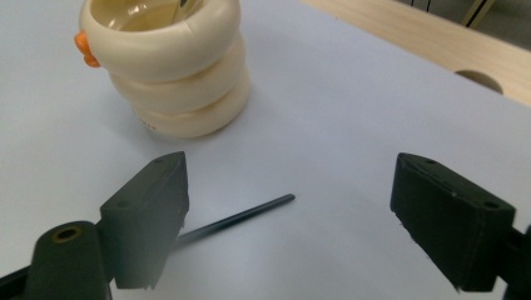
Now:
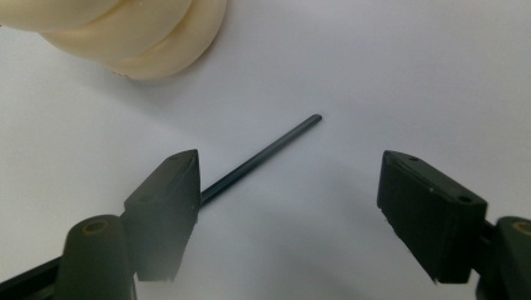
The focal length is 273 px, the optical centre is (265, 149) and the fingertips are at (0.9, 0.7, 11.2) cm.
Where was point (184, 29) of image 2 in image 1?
[212, 109]
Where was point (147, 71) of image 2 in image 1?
[169, 129]
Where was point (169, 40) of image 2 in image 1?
[195, 114]
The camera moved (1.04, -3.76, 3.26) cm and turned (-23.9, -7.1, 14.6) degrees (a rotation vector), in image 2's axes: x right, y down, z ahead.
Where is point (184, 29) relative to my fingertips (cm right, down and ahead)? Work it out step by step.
Same point in image 1: (212, 109)
Lens distortion: small
Corrected for the turn = (212, 109) rotated by (23.9, 7.1, -14.6) degrees = (216, -6)
Disparity in y = -6 - 29 = -35 px
Pixels from centre = -6 - 149 = -155 px
Depth = (focal length × move down - pixels from centre × move ahead) / disparity = (273 × (-3.76) - (-155) × 3.26) / (-35) = (-1026.48 - (-505.3)) / (-35) = -521.18 / (-35) = 14.9 cm
Right of the camera = (x - centre x) × depth / focal length = (184 - 265) × 14.9 / 273 = -4.4 cm
Down from the camera = (y - centre y) × depth / focal length = (29 - 149) × 14.9 / 273 = -6.5 cm
From the fingertips = (right, down, depth) - fingertips = (-4.4, -6.5, 14.9) - (0.9, 0.7, 11.2) = (-5.3, -7.2, 3.7) cm
Between the fingers? no
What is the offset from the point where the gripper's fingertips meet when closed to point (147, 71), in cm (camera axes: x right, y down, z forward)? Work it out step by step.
Same point in image 1: (169, 129)
Lens distortion: small
Corrected for the turn = (169, 129) rotated by (23.9, 7.1, -14.6) degrees = (180, 32)
Disparity in y = 32 - 71 = -39 px
Pixels from centre = 32 - 149 = -117 px
Depth = (focal length × move down - pixels from centre × move ahead) / disparity = (273 × (-3.76) - (-117) × 3.26) / (-39) = (-1026.48 - (-381.42)) / (-39) = -645.06 / (-39) = 16.5 cm
Right of the camera = (x - centre x) × depth / focal length = (147 - 265) × 16.5 / 273 = -7.1 cm
Down from the camera = (y - centre y) × depth / focal length = (71 - 149) × 16.5 / 273 = -4.7 cm
From the fingertips = (right, down, depth) - fingertips = (-7.1, -4.7, 16.5) - (0.9, 0.7, 11.2) = (-8.0, -5.4, 5.3) cm
Between the fingers? no
